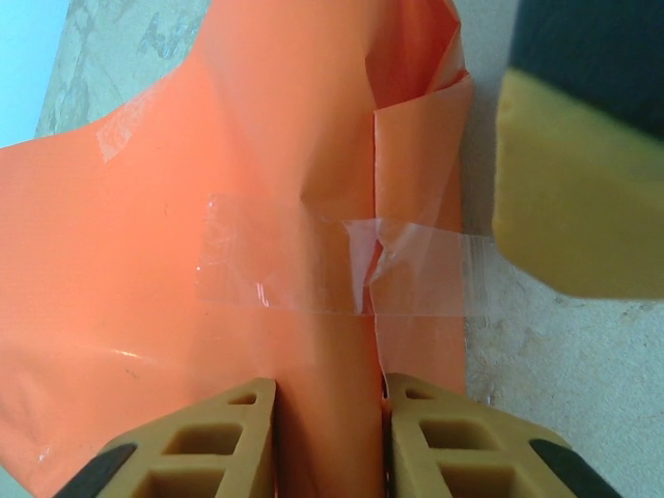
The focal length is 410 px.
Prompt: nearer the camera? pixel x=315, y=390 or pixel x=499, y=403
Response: pixel x=315, y=390

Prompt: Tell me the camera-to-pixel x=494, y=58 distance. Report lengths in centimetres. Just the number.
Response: 14.3

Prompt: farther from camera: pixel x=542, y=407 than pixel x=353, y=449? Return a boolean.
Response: true

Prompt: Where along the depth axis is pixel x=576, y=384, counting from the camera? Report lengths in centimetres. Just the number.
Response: 11.6

